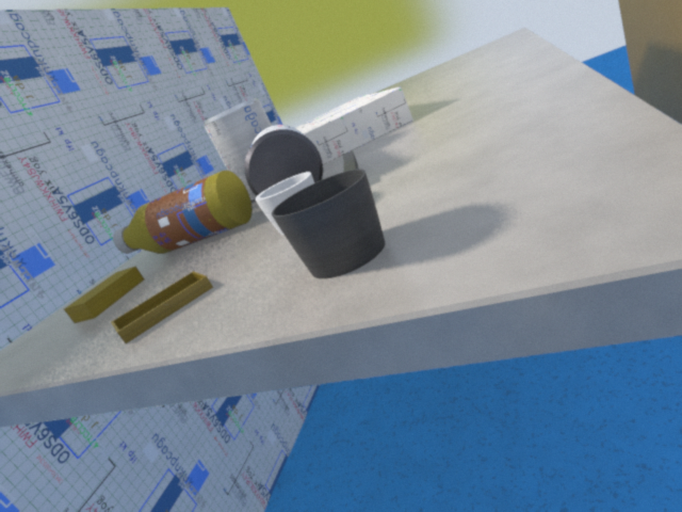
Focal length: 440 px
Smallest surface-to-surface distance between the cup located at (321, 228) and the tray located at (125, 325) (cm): 8.6
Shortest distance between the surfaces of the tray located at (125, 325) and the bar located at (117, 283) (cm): 8.1
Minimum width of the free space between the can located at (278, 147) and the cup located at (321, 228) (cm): 15.1
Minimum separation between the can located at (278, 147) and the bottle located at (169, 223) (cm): 1.1
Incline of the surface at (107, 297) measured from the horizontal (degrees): 90
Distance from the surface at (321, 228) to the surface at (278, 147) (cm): 20.8
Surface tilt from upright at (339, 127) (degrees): 0
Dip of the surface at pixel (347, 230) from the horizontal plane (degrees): 83
